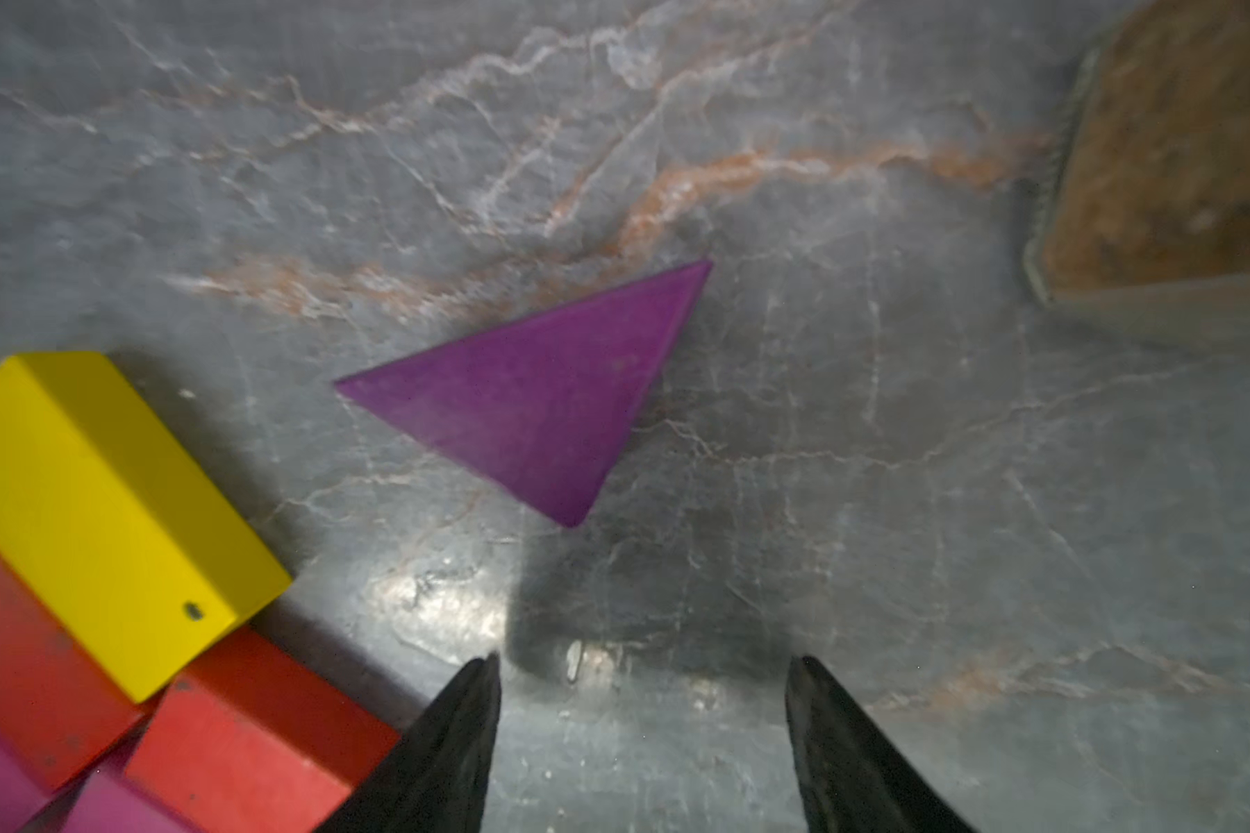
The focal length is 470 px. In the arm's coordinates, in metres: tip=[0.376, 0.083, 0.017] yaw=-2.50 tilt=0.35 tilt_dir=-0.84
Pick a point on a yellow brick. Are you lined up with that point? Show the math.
Yellow brick: pixel (111, 520)
Spot straight below the gripper: (646, 657)
Gap right in the image ~ -0.102 m
Gap up in the image ~ 0.032 m
Image right, in the arm's axes = (cos(yaw), sin(yaw)) = (cos(-2.50), sin(-2.50)) = (-0.801, -0.598)
Image up, in the arm's axes = (-sin(yaw), cos(yaw)) = (0.598, -0.801)
Move = gap right * image right + gap up * image up = -0.102 * (-0.801, -0.598) + 0.032 * (0.598, -0.801) = (0.101, 0.035) m
Goal = tip + move = (0.376, 0.083) + (0.101, 0.035) = (0.477, 0.118) m
Distance to move = sqrt(0.101**2 + 0.035**2) = 0.107 m
Lined up (within 0.02 m)? 0.107 >= 0.02, so no
